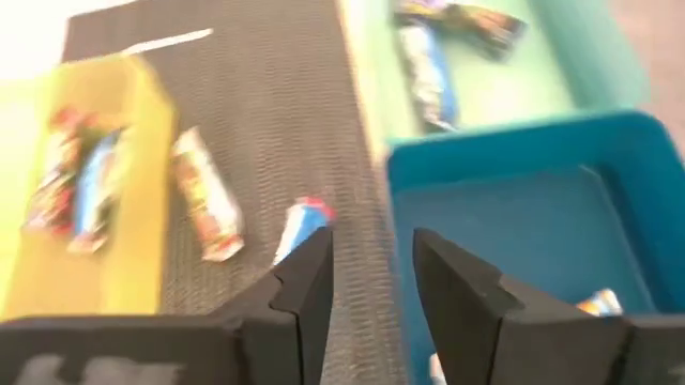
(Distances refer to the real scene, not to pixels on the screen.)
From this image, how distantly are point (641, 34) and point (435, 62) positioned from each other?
19.9 cm

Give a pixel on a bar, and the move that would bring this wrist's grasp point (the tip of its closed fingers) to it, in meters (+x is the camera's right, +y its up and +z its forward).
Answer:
(602,305), offset (0.160, -0.058, 0.116)

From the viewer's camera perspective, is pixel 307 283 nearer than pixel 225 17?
Yes

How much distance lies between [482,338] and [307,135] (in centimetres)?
28.6

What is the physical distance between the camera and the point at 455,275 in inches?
2.98

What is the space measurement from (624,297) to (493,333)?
0.258 metres

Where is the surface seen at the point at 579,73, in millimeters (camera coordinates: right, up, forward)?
(209, 102, 301)

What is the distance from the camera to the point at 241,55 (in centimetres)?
38.4

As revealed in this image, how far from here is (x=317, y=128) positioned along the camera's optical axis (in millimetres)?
335

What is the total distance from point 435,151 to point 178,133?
26.1cm

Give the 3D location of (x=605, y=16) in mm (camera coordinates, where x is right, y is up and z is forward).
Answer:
(205, 134, 267)

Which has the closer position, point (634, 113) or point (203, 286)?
point (634, 113)

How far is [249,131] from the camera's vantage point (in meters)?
0.345

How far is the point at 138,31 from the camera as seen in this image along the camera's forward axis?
423mm

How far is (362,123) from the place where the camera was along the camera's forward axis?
0.330 meters

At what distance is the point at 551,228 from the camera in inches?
10.63

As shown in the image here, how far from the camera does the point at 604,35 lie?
27.0cm

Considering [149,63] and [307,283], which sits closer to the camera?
[307,283]
